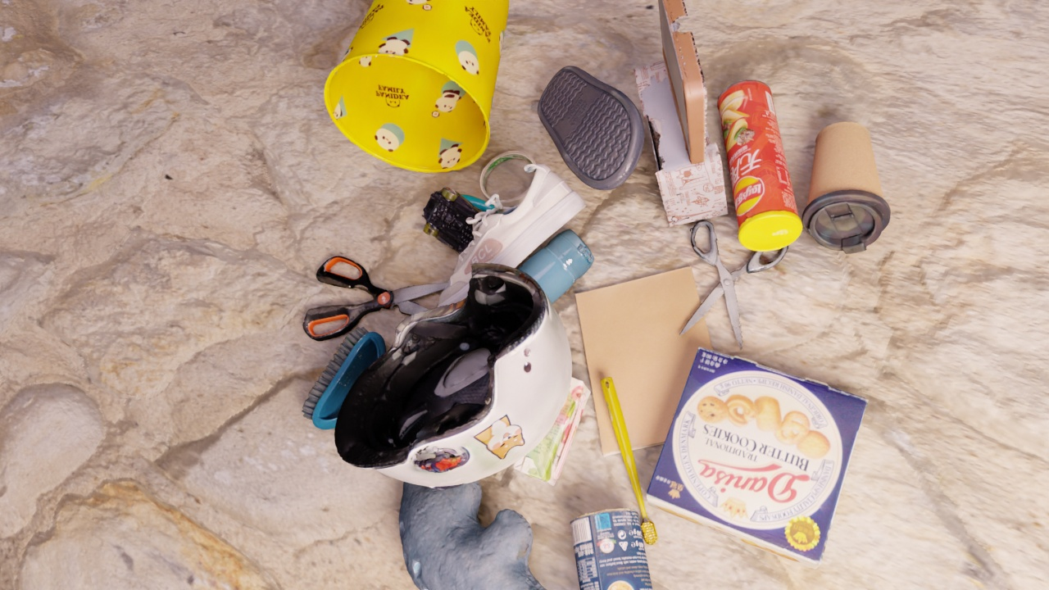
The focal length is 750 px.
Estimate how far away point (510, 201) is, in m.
1.05
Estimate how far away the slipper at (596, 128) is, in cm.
97.4
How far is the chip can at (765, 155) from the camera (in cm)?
91.5
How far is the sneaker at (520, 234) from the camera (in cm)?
93.2
